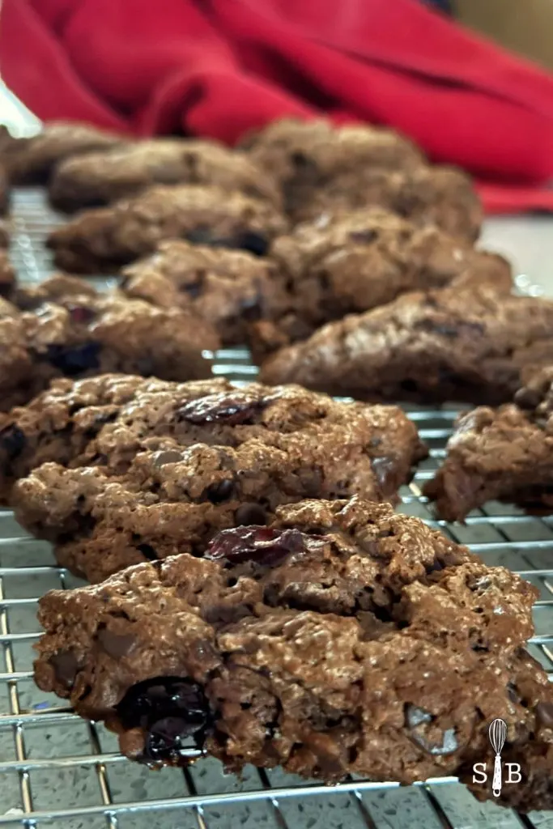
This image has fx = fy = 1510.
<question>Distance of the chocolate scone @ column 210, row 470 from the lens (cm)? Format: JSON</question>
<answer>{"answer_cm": 28.8}</answer>
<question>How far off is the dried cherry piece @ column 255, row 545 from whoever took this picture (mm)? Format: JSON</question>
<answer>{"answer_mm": 265}</answer>
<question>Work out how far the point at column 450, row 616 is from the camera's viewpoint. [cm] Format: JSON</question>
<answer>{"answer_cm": 25.5}</answer>
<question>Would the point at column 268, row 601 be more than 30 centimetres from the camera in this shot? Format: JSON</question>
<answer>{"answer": false}</answer>
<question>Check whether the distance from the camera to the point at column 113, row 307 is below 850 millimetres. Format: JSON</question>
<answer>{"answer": true}</answer>
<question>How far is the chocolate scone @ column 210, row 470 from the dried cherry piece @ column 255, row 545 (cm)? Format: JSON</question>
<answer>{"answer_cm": 2.7}</answer>
